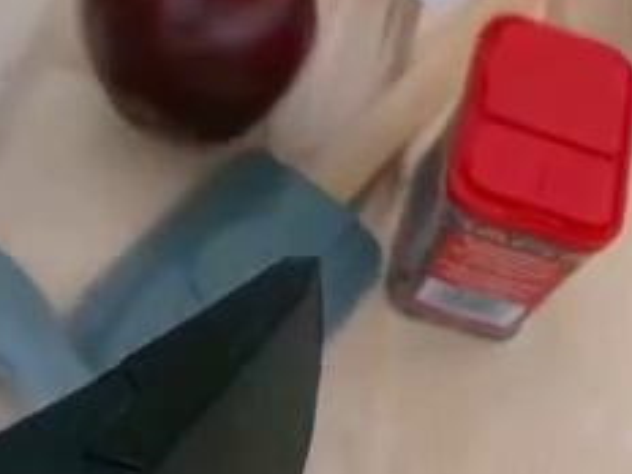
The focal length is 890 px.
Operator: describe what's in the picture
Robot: A blue-grey spatula, a dark red round fruit and a small spice container with a red lid sit on a light wooden surface, with a dark gripper finger in the foreground.
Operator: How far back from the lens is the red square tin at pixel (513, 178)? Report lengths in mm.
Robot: approximately 229 mm
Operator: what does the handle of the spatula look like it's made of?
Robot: Wood
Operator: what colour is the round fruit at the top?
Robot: Dark red
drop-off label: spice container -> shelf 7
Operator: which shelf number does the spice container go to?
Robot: Shelf 7
